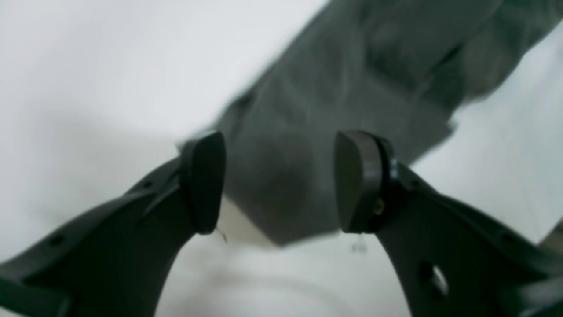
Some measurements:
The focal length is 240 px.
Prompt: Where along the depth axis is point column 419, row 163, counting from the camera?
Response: Looks like 194mm.

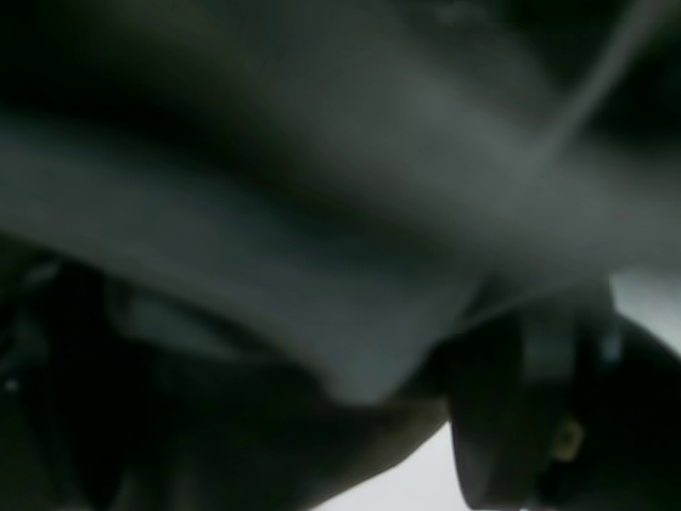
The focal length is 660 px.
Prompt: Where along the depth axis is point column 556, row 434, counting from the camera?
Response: Looks like 81mm.

